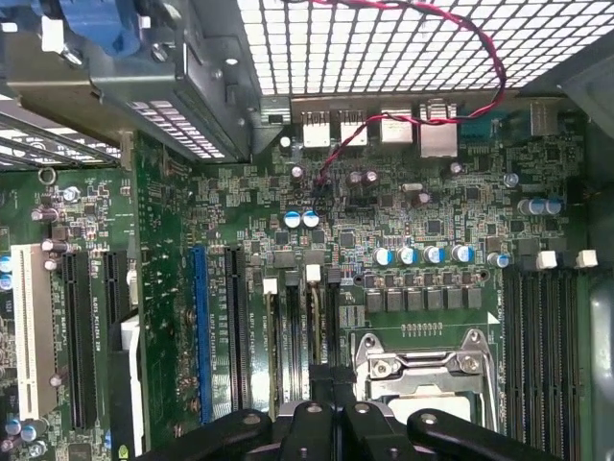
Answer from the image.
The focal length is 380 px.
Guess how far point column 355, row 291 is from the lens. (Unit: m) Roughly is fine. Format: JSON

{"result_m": 0.20}

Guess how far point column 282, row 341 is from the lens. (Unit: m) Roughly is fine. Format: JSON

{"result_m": 0.20}

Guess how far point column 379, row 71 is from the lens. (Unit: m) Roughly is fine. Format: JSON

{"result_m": 0.14}

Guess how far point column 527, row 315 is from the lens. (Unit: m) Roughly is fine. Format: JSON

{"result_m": 0.20}

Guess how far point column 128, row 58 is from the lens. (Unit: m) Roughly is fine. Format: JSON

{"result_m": 0.09}

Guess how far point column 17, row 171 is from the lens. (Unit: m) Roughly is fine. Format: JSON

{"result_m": 0.19}

